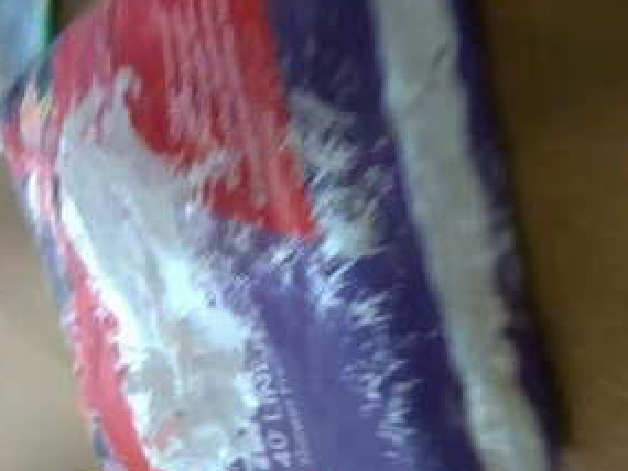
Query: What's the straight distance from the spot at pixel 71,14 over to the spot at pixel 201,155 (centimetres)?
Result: 14.6 cm
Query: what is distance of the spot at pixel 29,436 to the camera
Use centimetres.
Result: 39.1 cm
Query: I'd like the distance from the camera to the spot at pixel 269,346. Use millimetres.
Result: 160 mm
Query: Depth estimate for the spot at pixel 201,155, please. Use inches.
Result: 6.4 in
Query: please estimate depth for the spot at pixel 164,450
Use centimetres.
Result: 20.1 cm
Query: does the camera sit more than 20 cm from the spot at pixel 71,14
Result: Yes
